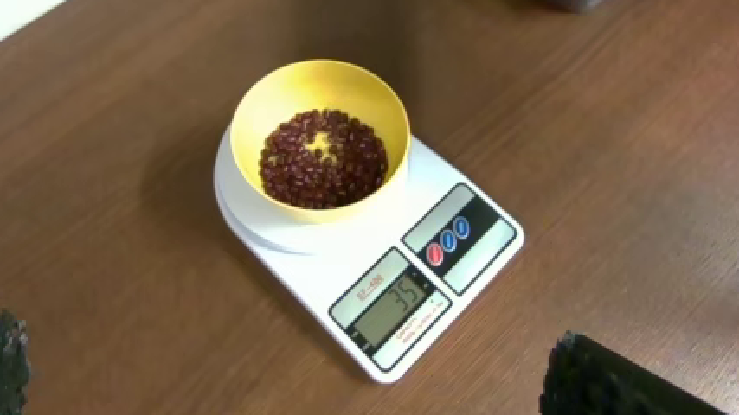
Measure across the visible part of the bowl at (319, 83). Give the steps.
Real size ≈ 12.0 cm
Edges: (231, 140), (409, 140)
Apparent size = 409 - 231 = 178 px
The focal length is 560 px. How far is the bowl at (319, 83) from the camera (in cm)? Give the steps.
Depth = focal length * real size / apparent size = 560 * 12.0 / 178 = 37.8 cm
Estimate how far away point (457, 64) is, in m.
0.504
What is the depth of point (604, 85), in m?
0.482
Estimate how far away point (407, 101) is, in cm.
48.8
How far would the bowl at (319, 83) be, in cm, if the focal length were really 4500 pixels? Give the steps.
Depth = focal length * real size / apparent size = 4500 * 12.0 / 178 = 303.4 cm
